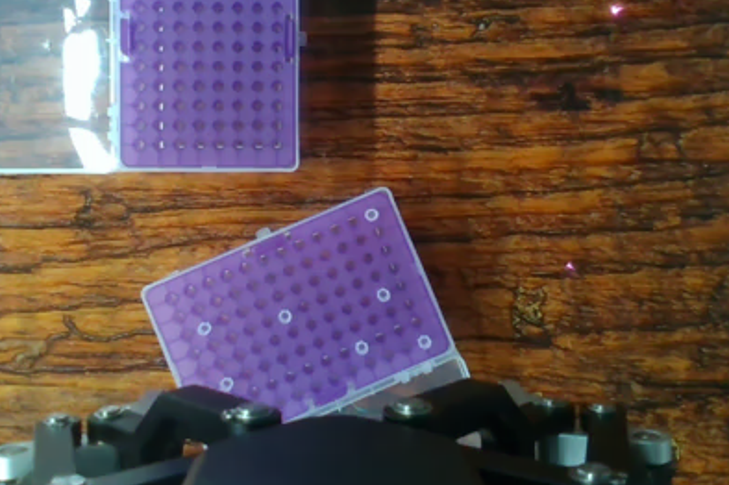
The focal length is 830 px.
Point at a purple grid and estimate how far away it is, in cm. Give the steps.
Location: (328, 276)
Opposite edges: (174, 372), (419, 268)
Apparent size = √((419 - 174)² + (372 - 268)²) = 266 px
Physical size ≈ 12.1 cm
Depth = focal length × physical size / apparent size = 830 × 12.1 / 266 = 37.8 cm
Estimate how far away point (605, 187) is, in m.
0.427
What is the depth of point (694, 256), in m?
0.428
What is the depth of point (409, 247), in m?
0.381
